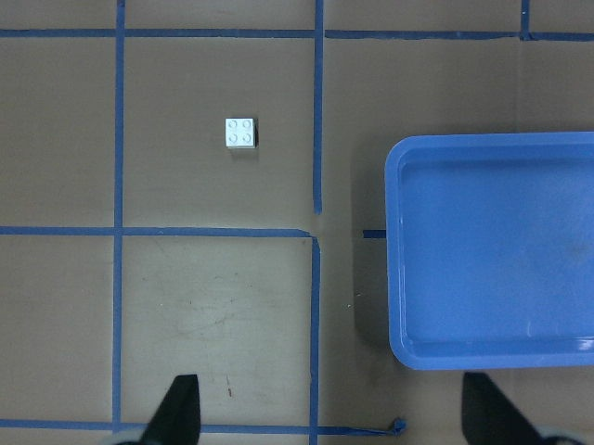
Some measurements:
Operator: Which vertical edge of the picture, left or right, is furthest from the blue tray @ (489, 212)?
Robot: left
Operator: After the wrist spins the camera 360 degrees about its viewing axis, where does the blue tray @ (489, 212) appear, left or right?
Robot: right
